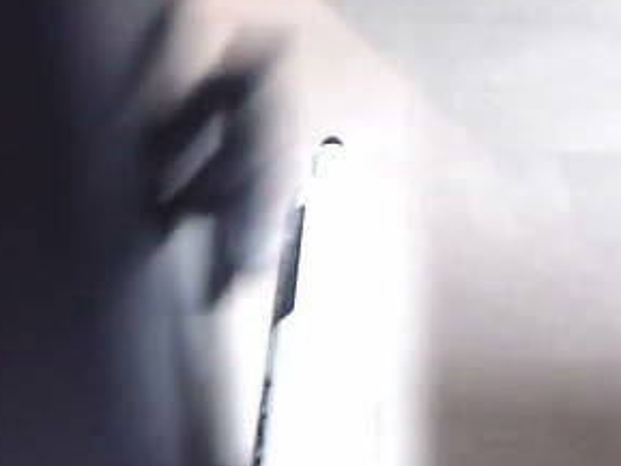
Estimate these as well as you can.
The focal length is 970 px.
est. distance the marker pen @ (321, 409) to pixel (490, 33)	2.26 m.
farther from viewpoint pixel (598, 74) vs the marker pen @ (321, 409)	Pixel (598, 74).
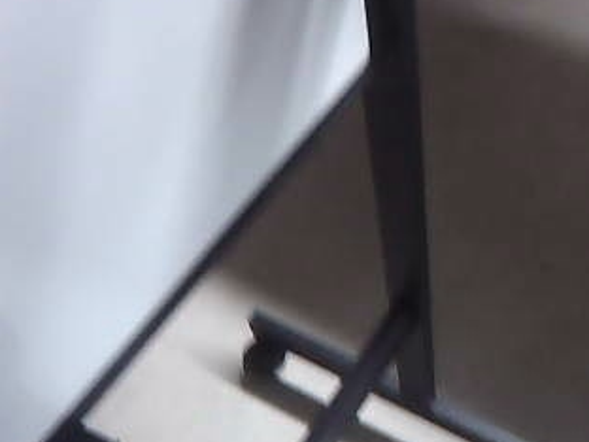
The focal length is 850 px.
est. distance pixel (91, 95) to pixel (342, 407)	0.52 m.
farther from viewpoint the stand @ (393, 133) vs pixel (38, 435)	The stand @ (393, 133).
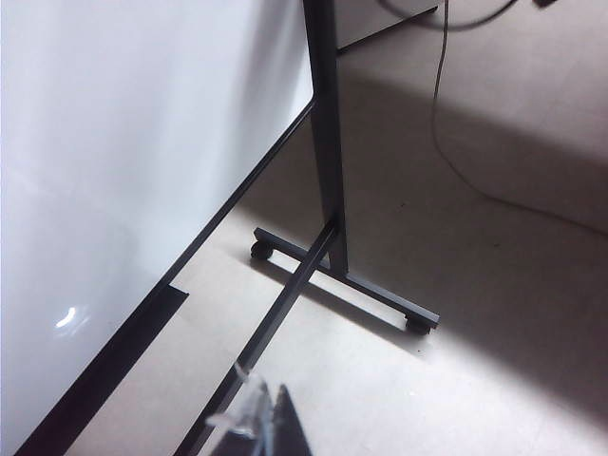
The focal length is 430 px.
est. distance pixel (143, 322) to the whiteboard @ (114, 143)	0.19 m.
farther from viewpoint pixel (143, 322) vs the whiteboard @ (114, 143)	Pixel (143, 322).
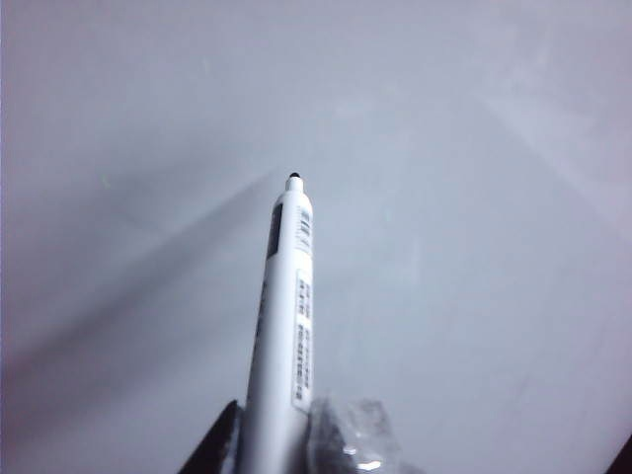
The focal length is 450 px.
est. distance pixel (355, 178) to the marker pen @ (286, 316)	0.14 m.
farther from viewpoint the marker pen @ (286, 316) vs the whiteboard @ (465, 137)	The whiteboard.
